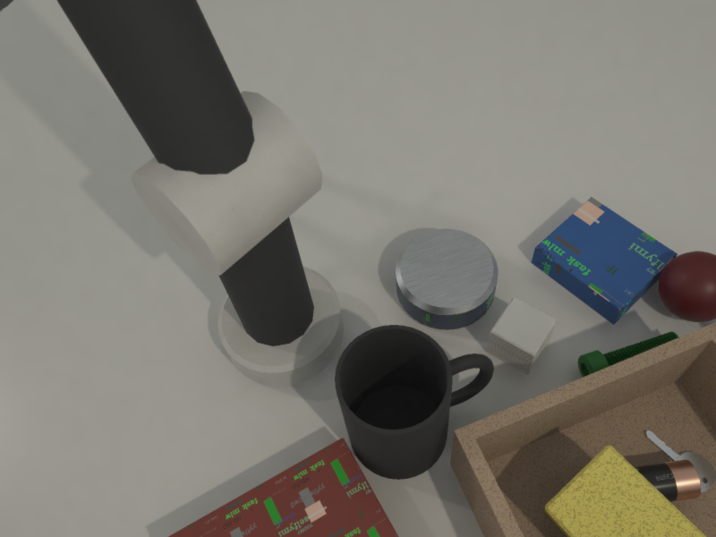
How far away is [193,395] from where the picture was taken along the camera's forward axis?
1.797 ft

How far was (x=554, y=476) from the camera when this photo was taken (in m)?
0.487

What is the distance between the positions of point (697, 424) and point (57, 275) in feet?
1.842

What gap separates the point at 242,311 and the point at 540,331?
226 mm

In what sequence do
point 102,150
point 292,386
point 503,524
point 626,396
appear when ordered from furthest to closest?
1. point 102,150
2. point 292,386
3. point 626,396
4. point 503,524

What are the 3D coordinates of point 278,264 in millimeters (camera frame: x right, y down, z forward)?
(-53, -3, 443)

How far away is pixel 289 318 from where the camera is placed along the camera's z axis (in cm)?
50.0

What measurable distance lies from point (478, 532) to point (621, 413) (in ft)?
0.469

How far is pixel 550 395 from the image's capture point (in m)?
0.446

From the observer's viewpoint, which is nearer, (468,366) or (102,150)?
(468,366)

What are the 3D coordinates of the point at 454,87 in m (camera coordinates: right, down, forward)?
(0.103, -0.195, 0.716)

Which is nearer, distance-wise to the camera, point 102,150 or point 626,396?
point 626,396

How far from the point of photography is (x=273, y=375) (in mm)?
523

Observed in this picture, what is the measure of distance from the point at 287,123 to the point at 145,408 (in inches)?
11.36

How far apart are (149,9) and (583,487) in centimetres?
37.0

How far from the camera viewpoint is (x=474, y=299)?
1.755 ft

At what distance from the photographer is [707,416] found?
49.7cm

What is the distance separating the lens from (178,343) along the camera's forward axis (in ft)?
1.887

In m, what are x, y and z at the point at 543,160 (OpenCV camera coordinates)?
(0.182, -0.105, 0.651)

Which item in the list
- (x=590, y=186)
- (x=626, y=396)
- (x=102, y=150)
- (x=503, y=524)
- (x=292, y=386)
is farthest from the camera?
(x=102, y=150)

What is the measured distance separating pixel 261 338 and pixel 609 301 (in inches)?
11.00

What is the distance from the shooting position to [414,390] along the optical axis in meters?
0.530

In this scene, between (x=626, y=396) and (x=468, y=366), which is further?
(x=626, y=396)
